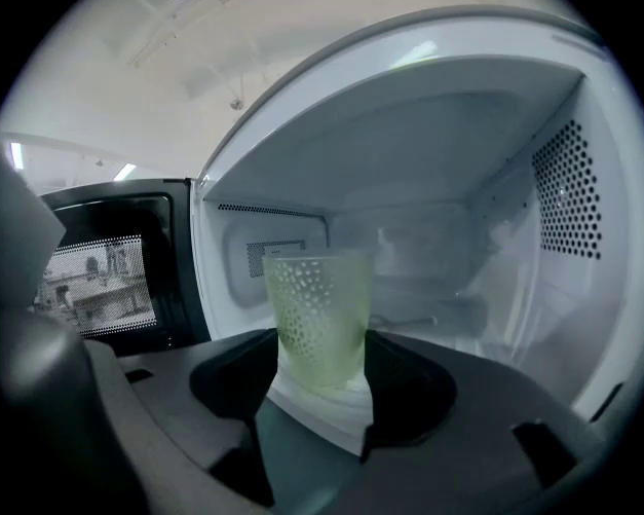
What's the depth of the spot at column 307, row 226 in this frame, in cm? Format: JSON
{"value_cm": 32.6}
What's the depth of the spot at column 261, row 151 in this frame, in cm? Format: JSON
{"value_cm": 8.6}
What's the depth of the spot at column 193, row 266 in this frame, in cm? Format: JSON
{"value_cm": 15.3}
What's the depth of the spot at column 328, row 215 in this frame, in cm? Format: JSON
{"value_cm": 35.8}
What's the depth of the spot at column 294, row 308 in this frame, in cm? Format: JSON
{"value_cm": 7.6}
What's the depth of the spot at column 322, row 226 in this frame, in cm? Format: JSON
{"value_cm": 36.5}
